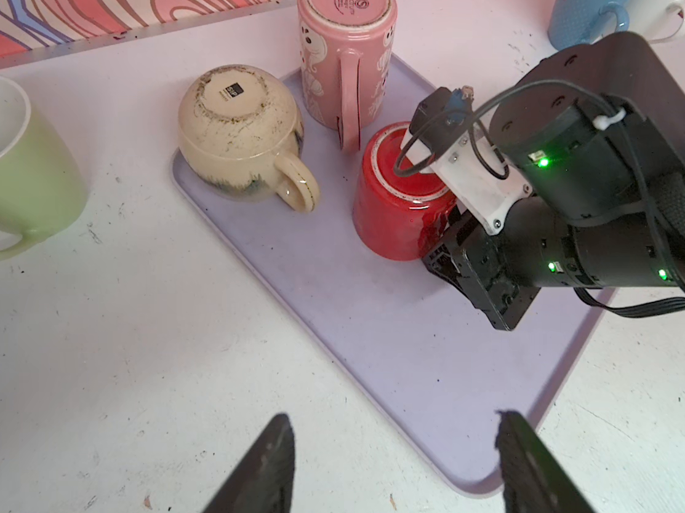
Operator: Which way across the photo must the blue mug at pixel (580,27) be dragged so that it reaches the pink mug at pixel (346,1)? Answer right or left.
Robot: left
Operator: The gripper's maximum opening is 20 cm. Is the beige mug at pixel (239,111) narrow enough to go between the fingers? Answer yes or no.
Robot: yes
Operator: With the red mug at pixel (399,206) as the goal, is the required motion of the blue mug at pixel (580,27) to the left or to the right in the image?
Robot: left
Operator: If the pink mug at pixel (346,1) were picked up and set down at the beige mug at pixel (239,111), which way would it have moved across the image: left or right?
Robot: left
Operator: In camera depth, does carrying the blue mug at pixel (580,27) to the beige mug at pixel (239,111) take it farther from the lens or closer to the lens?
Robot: closer
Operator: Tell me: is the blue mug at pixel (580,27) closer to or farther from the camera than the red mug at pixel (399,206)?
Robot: farther
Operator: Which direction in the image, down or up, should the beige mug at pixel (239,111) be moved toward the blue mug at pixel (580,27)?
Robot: up
